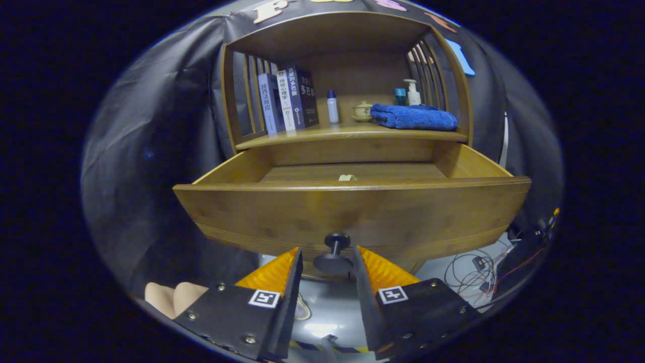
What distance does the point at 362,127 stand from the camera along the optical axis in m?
0.355

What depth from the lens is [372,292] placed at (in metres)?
0.072

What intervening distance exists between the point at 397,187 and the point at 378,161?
31.0 cm

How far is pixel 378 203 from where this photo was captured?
123 millimetres

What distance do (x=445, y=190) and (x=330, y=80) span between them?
626 millimetres

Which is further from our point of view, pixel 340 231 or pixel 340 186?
pixel 340 231

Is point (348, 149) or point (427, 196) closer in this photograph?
point (427, 196)

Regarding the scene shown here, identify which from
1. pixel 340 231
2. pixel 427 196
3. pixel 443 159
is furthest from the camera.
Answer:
pixel 443 159

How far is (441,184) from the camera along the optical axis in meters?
0.106

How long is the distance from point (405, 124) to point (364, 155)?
0.144 metres

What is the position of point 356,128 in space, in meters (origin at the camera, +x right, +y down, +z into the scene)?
(0.065, -0.147, 0.332)

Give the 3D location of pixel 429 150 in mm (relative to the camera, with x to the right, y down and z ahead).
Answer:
(265, -109, 356)

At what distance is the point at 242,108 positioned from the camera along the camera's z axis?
0.575m

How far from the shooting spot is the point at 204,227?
8.25 inches

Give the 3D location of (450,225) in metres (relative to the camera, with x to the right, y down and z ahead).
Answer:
(0.123, 0.042, 0.126)

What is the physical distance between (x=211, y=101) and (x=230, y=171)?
1.799ft

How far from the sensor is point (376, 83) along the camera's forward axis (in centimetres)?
48.3

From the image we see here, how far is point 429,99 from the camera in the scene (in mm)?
359

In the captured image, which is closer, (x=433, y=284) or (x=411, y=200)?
(x=433, y=284)

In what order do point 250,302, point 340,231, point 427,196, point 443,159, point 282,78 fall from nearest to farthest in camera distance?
1. point 250,302
2. point 427,196
3. point 340,231
4. point 443,159
5. point 282,78

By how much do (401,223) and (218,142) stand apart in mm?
769

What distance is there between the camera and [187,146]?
18.16 inches

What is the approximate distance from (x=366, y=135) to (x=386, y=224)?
21.4 centimetres
